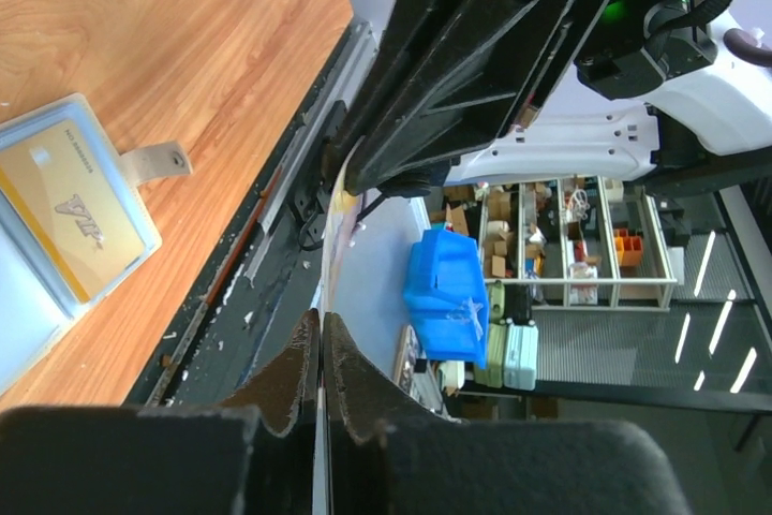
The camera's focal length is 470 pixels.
Side offset from my fingertips to the yellow-gold credit card near x=44, y=171? [mm]
left by 142 millimeters
How big is the sideways gap from the hand to the card holder near x=5, y=240, and which way? [mm]
left by 150 millimeters
From this vantage point, how far off is the card holder near x=5, y=240? [mm]
around 217 millimeters
